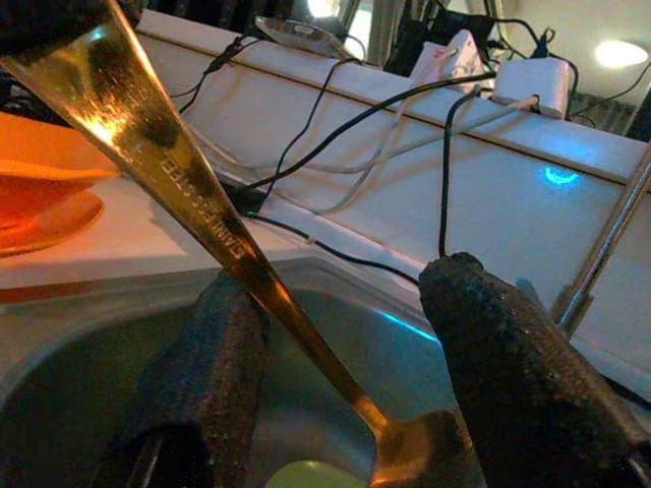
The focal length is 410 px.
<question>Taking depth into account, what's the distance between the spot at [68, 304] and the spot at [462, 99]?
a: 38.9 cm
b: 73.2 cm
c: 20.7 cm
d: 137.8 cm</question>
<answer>a</answer>
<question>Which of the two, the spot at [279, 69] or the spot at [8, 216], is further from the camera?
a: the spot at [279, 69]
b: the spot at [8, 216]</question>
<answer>a</answer>
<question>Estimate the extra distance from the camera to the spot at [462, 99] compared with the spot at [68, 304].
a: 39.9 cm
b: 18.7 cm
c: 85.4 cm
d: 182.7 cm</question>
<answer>b</answer>
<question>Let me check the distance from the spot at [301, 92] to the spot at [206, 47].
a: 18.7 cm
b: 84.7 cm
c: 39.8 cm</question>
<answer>a</answer>
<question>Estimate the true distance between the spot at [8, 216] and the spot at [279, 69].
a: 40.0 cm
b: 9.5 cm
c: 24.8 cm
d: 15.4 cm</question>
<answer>a</answer>
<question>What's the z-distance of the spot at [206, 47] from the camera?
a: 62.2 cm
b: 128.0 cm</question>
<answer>a</answer>
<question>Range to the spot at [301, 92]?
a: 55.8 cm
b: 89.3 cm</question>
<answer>a</answer>
